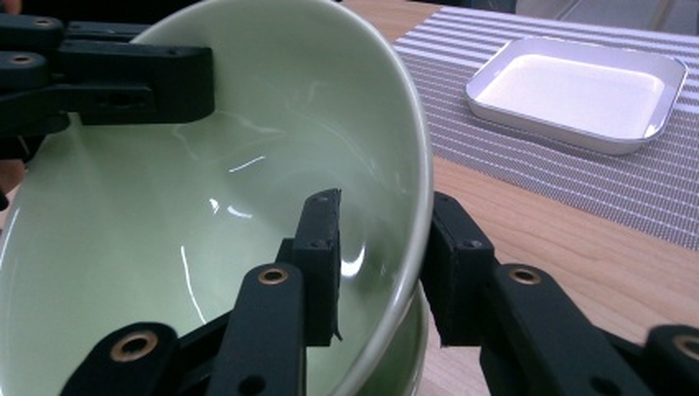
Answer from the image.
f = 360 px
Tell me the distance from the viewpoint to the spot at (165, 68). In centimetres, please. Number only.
9.5
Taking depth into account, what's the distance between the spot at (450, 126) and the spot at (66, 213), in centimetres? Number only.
28.1
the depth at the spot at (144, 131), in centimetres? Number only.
14.7
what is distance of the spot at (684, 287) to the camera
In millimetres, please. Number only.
195
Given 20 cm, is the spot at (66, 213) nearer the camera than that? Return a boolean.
True
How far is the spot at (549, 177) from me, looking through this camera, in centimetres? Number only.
26.4
